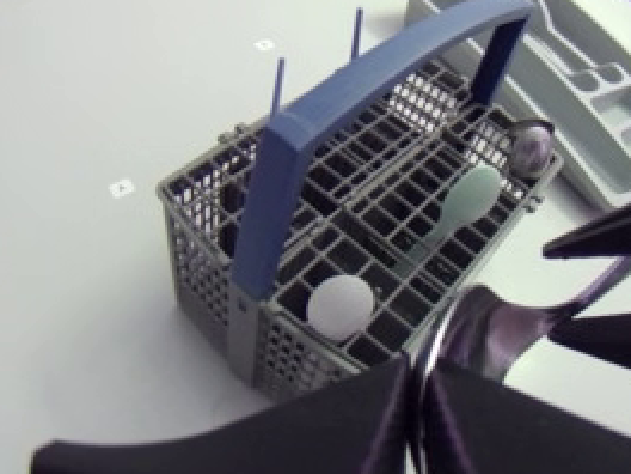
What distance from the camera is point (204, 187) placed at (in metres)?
0.30

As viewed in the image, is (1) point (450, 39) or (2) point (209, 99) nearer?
(1) point (450, 39)

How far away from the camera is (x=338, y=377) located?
24.8 centimetres

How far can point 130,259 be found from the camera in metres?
0.38

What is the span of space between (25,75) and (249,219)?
40.2 centimetres

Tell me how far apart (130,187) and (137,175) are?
0.53 inches

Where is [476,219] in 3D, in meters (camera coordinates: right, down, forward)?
(0.080, -0.009, 0.262)

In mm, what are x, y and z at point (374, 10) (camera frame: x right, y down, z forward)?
(65, -281, 632)

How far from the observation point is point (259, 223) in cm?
20.8

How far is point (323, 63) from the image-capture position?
545 millimetres

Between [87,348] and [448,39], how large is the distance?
28.6cm

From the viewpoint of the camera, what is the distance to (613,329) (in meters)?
0.13

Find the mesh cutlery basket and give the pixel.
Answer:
(211, 247)

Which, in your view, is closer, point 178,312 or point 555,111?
point 178,312

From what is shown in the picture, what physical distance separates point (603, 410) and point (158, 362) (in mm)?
324

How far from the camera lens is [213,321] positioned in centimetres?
32.0

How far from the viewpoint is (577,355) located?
0.38 meters

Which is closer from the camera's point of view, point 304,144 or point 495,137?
point 304,144
